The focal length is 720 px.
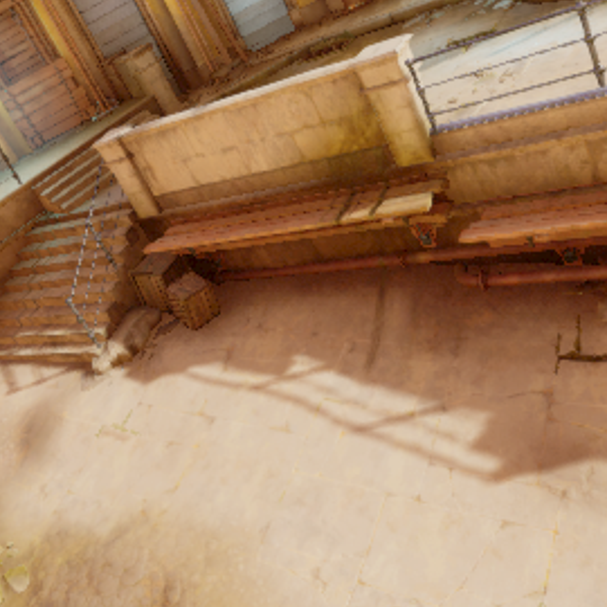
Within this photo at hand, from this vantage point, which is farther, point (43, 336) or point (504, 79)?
point (43, 336)

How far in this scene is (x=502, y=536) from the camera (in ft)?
25.5

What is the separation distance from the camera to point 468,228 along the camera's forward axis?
9.07 meters

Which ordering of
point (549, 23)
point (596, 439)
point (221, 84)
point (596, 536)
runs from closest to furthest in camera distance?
point (596, 536), point (596, 439), point (549, 23), point (221, 84)

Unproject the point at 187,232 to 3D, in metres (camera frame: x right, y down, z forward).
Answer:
(-1.89, -1.15, 11.24)

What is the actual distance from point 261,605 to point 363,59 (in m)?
6.19

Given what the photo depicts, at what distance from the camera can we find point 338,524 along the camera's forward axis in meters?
8.28

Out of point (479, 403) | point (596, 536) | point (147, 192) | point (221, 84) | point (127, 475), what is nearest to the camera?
point (596, 536)

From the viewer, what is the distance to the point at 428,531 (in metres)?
8.01

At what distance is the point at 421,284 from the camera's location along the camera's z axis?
10.2 m

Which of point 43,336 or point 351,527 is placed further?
point 43,336

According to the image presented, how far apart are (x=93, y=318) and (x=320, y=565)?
571cm

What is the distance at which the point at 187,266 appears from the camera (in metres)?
11.9

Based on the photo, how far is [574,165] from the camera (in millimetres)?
8604

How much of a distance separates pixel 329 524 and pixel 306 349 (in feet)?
8.71

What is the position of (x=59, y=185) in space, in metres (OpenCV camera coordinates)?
(-4.78, -2.31, 13.26)

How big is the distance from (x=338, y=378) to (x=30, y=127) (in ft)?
33.3

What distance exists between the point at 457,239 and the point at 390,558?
4.13m

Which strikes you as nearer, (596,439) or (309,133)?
(596,439)

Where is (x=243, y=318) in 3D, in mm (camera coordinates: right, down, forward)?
(-989, 192, 11117)

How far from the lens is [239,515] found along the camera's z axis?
862 centimetres

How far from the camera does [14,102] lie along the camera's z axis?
49.6 ft

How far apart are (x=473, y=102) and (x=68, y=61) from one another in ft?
32.1
